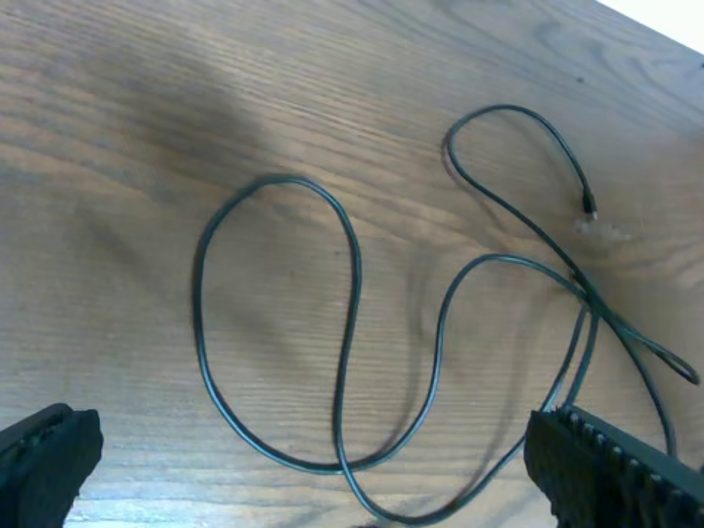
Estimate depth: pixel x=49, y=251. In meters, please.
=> Somewhere near 0.246 m.
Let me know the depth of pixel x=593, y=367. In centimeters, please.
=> About 44.0 cm from the camera.
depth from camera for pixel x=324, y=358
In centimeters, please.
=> I'd say 31.4 cm.
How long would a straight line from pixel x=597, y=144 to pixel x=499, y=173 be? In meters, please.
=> 0.163 m or so.
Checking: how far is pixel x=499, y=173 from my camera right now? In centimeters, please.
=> I'd say 43.9 cm.
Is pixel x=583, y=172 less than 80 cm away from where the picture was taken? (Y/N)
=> Y.
